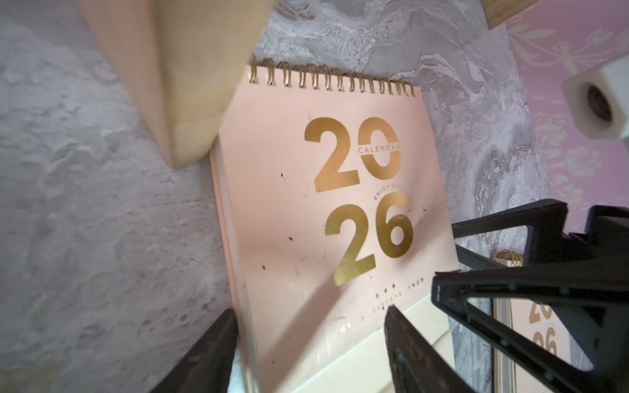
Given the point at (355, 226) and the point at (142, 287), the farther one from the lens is the point at (355, 226).
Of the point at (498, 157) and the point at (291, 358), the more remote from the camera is the point at (498, 157).
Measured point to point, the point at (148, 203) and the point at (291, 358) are 8 centimetres apart.
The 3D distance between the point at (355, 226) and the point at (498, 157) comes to 25 centimetres.
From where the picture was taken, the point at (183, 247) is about 9 centimetres away.
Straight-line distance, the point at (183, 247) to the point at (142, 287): 2 centimetres.
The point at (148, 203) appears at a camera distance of 9 centimetres.
